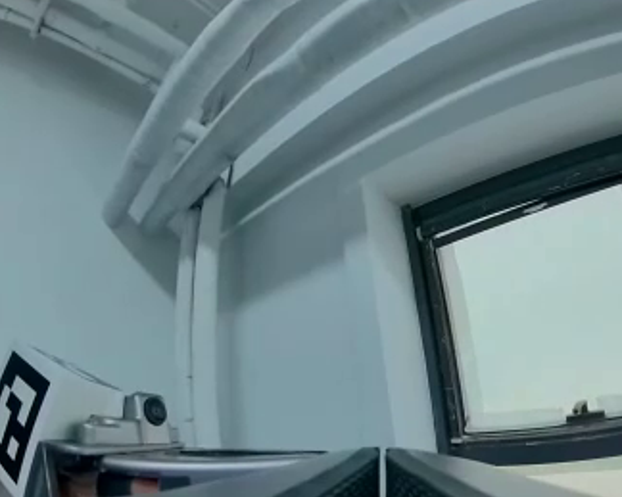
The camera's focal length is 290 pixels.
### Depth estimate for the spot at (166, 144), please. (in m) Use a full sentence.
Seen from the camera, the spot at (166, 144) lies at a depth of 0.99 meters.

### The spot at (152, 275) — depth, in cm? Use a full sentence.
Seen from the camera, the spot at (152, 275) lies at a depth of 139 centimeters.

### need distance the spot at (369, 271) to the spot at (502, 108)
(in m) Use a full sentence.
The spot at (502, 108) lies at a distance from the spot at (369, 271) of about 0.56 meters.

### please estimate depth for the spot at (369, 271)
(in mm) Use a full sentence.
The camera sees the spot at (369, 271) at a depth of 769 millimeters.

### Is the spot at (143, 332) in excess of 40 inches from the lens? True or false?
true

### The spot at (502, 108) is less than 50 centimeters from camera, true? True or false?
false

